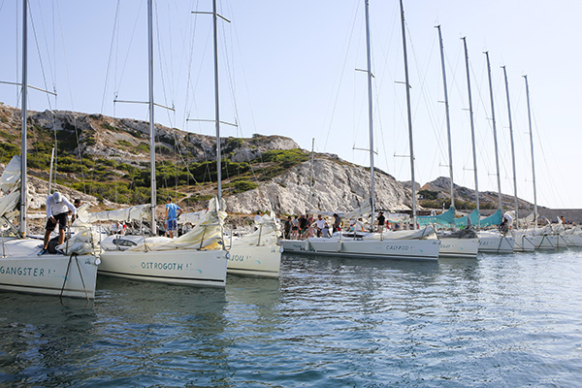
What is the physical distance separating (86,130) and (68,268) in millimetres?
78302

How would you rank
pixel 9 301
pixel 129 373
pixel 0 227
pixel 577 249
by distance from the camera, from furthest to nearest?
pixel 577 249, pixel 0 227, pixel 9 301, pixel 129 373

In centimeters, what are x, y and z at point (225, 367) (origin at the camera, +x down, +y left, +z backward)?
(256, 97, -616)

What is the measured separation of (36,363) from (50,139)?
81.7 metres

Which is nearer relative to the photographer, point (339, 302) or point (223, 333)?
point (223, 333)

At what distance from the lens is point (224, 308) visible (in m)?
10.0

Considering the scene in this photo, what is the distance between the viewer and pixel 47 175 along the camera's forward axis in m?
50.7

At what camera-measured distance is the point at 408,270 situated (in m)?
17.3

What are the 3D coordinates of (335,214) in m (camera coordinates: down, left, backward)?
(1.32, -2.80, -26.47)

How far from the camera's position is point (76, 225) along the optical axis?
11.3 meters

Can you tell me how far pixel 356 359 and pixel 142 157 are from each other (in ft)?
246

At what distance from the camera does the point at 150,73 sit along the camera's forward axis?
1758cm

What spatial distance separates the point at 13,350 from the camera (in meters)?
6.82

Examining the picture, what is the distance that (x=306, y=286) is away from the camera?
13375mm

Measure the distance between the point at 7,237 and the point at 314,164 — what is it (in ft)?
164

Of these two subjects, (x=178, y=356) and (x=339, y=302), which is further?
(x=339, y=302)

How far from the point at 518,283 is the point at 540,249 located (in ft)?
57.6

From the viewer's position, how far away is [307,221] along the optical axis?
26188 mm

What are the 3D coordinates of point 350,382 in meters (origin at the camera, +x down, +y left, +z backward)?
(2.55, -0.80, -5.62)

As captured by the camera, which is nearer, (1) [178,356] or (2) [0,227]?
(1) [178,356]

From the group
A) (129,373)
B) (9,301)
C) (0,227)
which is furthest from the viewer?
(0,227)

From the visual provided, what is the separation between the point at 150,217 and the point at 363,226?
13.8 m

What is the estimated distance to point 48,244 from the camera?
11.3m
